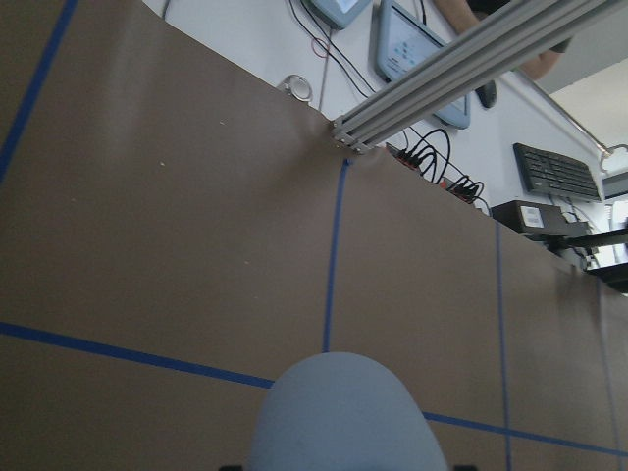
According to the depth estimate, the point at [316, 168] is 68.3 centimetres from the camera.
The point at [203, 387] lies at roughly 50.2 centimetres from the camera.
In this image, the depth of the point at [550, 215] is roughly 118.7 centimetres.
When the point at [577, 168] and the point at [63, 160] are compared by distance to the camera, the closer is the point at [63, 160].
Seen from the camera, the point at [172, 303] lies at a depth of 50.1 centimetres.
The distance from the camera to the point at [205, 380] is 50.5 centimetres.
